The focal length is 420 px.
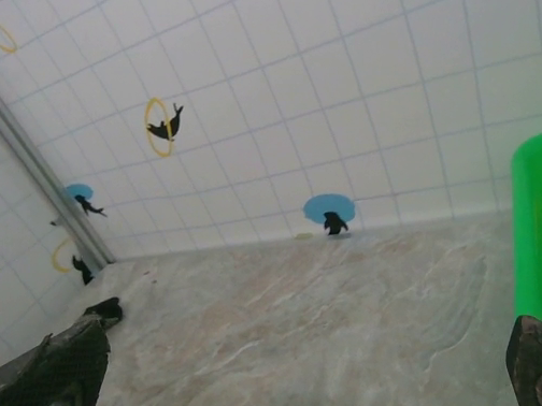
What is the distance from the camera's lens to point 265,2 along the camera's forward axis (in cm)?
53.6

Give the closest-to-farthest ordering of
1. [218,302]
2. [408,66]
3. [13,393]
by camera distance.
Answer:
[13,393]
[408,66]
[218,302]

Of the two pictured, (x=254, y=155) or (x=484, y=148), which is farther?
(x=254, y=155)

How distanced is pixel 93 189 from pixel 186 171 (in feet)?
0.819

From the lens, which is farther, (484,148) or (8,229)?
(8,229)

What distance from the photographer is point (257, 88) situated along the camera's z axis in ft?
1.999

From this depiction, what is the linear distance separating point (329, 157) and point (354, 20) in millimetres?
199

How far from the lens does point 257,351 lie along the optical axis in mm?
516

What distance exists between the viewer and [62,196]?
91.1cm

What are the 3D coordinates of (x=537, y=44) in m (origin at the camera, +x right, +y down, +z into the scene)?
(0.297, -0.177, 0.441)

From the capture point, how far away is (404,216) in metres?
0.633

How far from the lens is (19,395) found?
0.235 feet

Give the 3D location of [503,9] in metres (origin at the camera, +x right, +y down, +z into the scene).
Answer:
(0.256, -0.213, 0.435)

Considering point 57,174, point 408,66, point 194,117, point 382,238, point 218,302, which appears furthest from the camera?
point 57,174

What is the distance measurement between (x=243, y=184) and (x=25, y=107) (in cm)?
45.7

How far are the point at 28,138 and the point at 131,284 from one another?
14.33 inches

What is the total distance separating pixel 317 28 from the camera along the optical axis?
1.732 feet

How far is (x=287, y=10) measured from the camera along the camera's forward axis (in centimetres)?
53.0

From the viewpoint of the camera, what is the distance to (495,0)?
434mm

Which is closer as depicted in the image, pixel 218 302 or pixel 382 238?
pixel 382 238

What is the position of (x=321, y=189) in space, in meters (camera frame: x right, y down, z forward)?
(0.080, -0.022, 0.665)

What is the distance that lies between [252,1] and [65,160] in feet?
1.752

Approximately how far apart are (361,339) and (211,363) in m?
0.194
